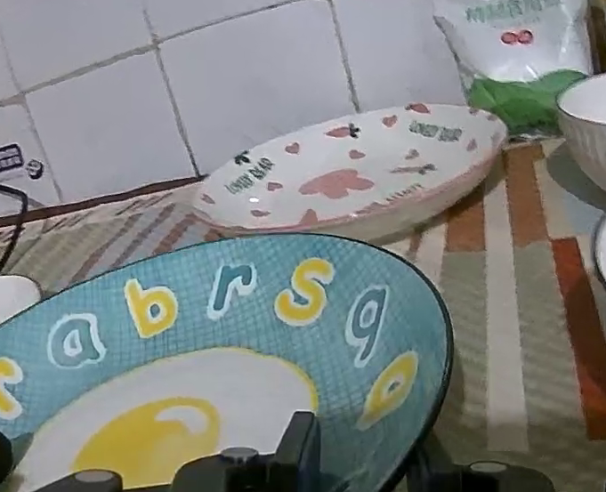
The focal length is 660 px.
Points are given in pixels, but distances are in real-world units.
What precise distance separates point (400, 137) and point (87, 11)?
0.951ft

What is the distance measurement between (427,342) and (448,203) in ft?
0.681

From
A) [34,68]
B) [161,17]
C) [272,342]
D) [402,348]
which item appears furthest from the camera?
[34,68]

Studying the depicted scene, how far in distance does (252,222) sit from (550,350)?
22.9cm

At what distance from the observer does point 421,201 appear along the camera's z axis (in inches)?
13.67

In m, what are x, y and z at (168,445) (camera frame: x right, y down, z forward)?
(-0.041, 0.059, 0.192)

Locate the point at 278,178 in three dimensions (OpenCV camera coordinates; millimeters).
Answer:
(-17, -48, 475)

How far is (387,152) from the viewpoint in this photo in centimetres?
47.5

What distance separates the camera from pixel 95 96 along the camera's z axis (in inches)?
22.22

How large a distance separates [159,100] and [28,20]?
0.492ft

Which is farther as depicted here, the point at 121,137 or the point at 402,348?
the point at 121,137

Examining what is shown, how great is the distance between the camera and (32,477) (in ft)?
0.636

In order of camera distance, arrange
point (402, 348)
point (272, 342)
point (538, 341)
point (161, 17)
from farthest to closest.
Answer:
point (161, 17) → point (538, 341) → point (272, 342) → point (402, 348)

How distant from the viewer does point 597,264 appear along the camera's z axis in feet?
0.572

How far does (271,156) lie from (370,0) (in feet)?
0.459

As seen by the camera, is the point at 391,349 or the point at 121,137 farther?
the point at 121,137

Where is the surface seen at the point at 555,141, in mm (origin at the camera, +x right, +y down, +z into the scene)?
(170, -72, 425)

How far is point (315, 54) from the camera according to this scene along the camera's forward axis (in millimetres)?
507

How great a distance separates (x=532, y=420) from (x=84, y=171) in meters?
0.500

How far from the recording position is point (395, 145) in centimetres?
47.5

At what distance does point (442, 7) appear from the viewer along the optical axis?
45.8 centimetres

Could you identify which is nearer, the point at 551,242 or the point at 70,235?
the point at 551,242

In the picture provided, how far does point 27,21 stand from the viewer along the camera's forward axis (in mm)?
543
